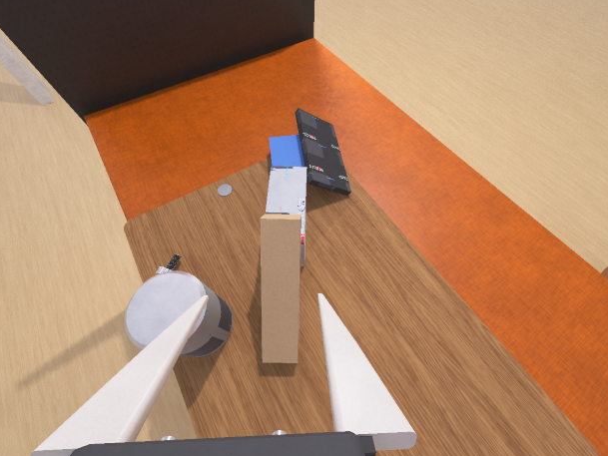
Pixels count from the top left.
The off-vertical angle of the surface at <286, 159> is 90 deg.
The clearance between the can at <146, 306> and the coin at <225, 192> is 16.5 cm.
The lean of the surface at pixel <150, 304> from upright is 90 deg.
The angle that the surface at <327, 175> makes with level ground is 33 deg.
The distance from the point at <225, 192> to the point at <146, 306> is 23.5 cm.
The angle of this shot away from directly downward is 28 deg.
